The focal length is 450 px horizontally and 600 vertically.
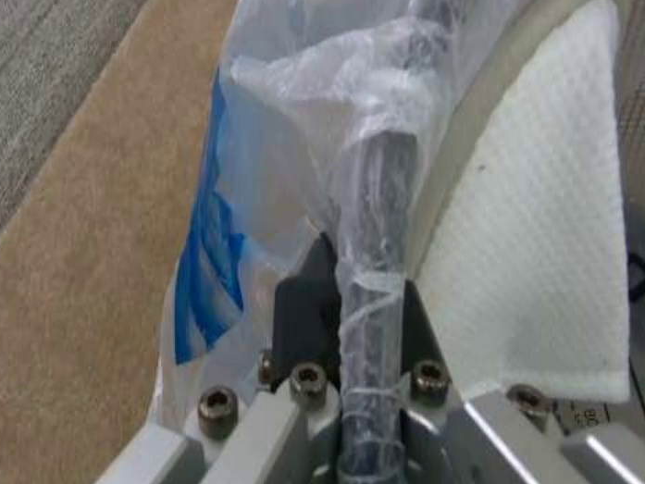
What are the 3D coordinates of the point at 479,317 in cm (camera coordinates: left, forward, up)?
(-5.7, 16.6, -2.1)

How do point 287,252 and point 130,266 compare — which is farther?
point 130,266

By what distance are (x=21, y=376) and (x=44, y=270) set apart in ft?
0.247

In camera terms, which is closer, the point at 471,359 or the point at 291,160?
the point at 291,160

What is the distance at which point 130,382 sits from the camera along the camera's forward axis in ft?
1.198

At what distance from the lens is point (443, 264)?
0.157m

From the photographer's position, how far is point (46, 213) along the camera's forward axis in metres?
0.417

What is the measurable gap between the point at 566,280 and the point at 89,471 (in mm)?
338

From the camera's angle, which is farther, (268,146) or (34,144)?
(34,144)

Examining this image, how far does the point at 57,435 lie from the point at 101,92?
28.3 centimetres

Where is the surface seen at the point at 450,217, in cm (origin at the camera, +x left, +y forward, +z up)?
(-4.1, 15.1, 0.6)

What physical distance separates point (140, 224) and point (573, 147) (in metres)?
0.381

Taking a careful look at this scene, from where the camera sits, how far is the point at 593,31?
135 millimetres

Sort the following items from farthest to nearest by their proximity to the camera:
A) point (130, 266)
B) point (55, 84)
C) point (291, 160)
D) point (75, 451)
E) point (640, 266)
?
point (55, 84) > point (130, 266) > point (75, 451) > point (640, 266) > point (291, 160)

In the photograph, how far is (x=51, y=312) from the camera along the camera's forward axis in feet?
1.241

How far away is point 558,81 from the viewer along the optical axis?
136 mm

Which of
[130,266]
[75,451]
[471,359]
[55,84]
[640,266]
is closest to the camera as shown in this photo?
[471,359]

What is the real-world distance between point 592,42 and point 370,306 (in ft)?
0.308

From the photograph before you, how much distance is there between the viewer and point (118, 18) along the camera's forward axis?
54.1 cm

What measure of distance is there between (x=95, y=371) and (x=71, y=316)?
4.7 cm

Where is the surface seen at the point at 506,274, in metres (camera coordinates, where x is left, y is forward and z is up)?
(-0.063, 0.160, -0.008)

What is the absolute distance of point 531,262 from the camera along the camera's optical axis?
158mm

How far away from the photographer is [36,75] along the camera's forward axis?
48.5 centimetres
